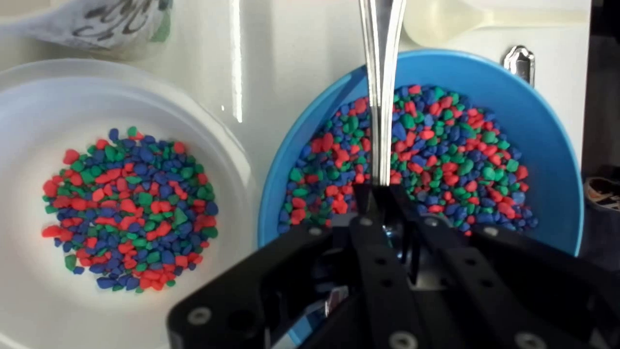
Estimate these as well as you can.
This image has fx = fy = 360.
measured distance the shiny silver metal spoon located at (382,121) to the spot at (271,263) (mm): 88
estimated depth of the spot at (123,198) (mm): 203
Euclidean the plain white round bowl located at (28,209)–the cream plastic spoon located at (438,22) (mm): 265
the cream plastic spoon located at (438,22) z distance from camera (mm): 226
